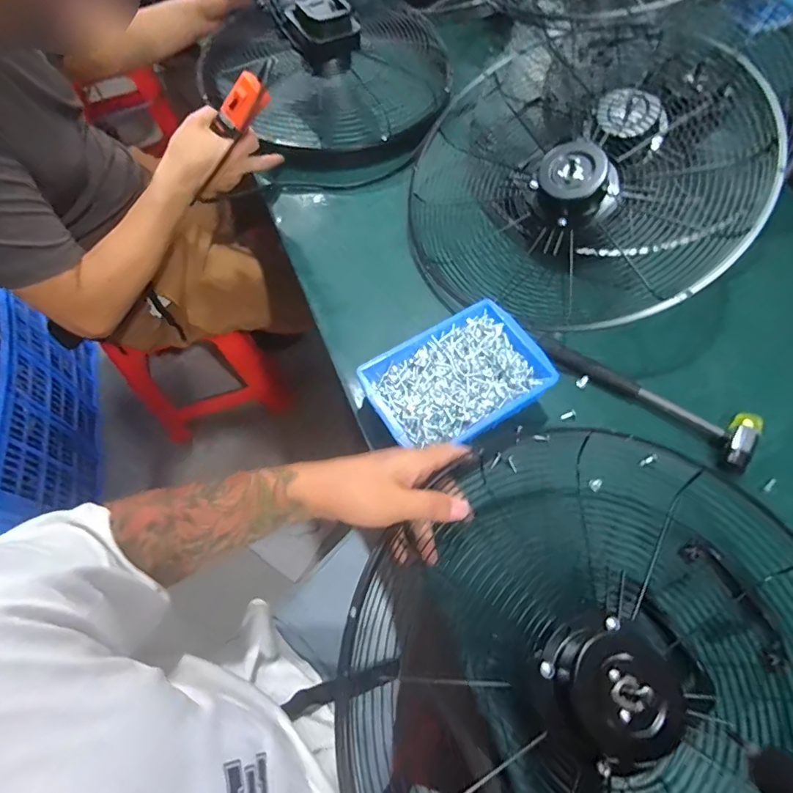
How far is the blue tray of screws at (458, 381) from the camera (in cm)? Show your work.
Edges: (381, 422), (533, 338)
Real size across the view ≈ 20.8 cm
Apparent size = √((533 − 381)² + (422 − 338)²) = 174 px
Focal length ≈ 460 px
Depth = focal length × real size ÷ apparent size = 460 × 20.8 ÷ 174 = 55.0 cm
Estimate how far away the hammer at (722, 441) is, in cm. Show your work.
Edges: (537, 342), (763, 428)
Real size across the view ≈ 30.2 cm
Apparent size = √((763 − 537)² + (428 − 342)²) = 242 px
Depth = focal length × real size ÷ apparent size = 460 × 30.2 ÷ 242 = 57.4 cm
